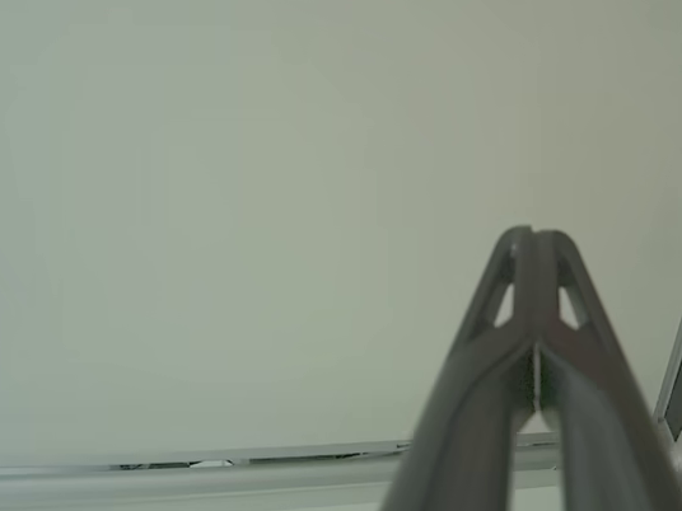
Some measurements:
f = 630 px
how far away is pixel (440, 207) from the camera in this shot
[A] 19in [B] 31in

B

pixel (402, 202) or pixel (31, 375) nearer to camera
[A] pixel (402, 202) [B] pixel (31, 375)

A

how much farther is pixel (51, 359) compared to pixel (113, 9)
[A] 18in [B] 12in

B

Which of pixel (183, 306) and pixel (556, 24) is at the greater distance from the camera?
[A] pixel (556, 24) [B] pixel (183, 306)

B

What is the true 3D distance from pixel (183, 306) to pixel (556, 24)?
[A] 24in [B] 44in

A

